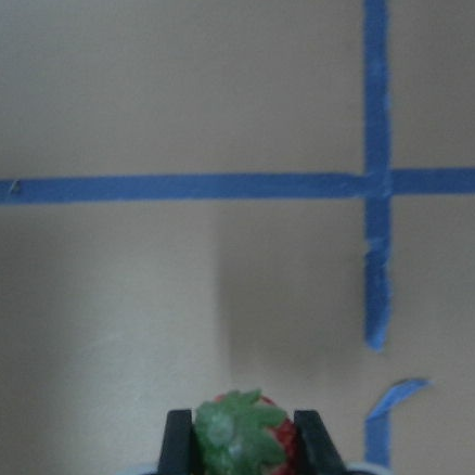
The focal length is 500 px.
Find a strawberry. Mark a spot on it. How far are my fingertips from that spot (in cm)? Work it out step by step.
Where the fingertips would meet: at (242, 442), depth ≈ 16.0 cm
Strawberry: at (244, 433), depth ≈ 13.0 cm
Forward = object depth - fingertip depth = 13.0 - 16.0 = -3.0 cm
Right of the fingertips ≈ -0.2 cm
Down from the fingertips ≈ -1.3 cm
Total distance = sqrt(forward^2 + right^2 + down^2) = sqrt((-3.0)^2 + (-0.2)^2 + (-1.3)^2) = 3.3 cm
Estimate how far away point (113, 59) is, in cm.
19.0
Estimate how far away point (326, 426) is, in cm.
19.2
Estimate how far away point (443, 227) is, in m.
0.186
